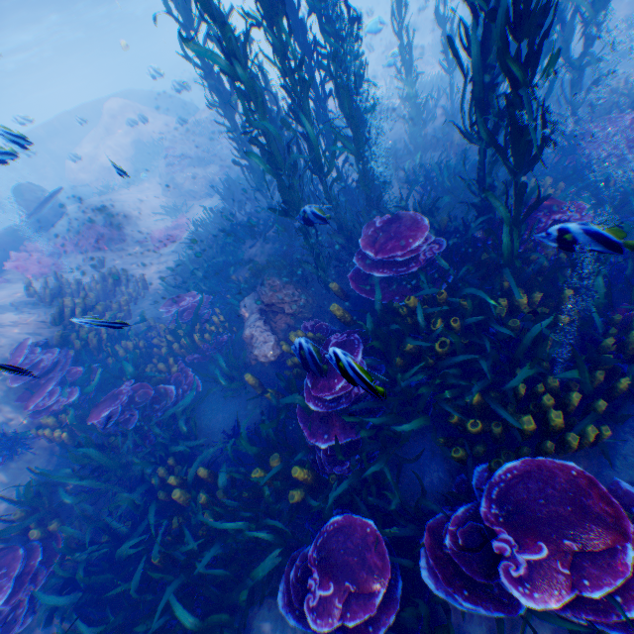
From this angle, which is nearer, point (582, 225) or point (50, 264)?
point (582, 225)

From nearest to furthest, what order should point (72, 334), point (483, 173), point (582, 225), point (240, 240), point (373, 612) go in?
1. point (582, 225)
2. point (373, 612)
3. point (483, 173)
4. point (72, 334)
5. point (240, 240)

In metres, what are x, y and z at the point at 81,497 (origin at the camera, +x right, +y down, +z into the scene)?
(-4.02, 3.09, 5.42)

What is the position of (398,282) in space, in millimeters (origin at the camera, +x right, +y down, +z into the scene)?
(1341, -561, 5203)

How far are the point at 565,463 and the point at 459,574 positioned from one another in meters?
1.42

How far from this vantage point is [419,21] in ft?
104

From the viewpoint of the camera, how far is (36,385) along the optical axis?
671 cm

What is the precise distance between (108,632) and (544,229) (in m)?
8.02

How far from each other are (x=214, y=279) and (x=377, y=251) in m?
6.67

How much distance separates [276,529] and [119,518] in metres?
3.10

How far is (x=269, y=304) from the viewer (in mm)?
6695

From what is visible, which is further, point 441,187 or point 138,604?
point 441,187

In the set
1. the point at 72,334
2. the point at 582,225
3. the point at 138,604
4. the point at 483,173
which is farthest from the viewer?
the point at 72,334

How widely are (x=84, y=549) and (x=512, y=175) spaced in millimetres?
7783

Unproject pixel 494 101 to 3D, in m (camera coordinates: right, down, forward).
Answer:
(2.97, -3.60, 5.30)

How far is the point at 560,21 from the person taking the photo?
636 centimetres

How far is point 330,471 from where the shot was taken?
4328mm

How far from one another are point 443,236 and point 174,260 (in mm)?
10412

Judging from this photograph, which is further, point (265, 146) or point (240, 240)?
point (240, 240)

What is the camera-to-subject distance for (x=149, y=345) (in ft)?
26.5

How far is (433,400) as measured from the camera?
413cm

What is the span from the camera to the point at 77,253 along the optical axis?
1327 centimetres

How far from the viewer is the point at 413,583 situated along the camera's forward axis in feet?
10.7
